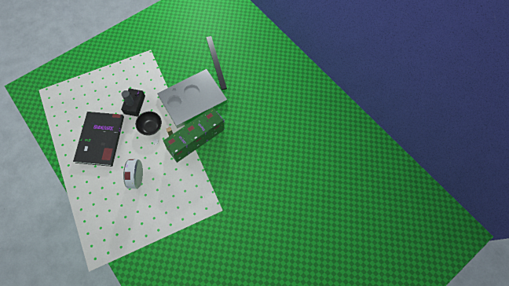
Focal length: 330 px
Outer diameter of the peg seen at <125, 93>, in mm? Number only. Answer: 25
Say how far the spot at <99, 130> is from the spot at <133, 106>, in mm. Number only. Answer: 128
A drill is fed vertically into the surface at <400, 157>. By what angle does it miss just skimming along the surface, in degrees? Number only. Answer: 90
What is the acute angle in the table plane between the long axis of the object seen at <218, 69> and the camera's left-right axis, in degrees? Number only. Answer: 74
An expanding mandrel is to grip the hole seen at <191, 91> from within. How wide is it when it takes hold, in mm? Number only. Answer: 53
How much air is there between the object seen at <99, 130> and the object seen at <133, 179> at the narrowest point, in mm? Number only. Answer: 62
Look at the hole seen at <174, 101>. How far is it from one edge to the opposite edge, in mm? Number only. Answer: 48
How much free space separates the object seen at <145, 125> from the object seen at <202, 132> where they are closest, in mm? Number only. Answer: 57
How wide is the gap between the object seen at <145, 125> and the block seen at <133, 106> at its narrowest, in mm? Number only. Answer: 14
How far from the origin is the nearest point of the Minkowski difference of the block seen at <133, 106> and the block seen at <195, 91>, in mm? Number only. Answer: 43
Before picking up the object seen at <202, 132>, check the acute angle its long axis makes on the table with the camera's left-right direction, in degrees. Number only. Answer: 39
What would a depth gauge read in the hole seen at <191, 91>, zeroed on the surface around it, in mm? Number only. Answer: 6
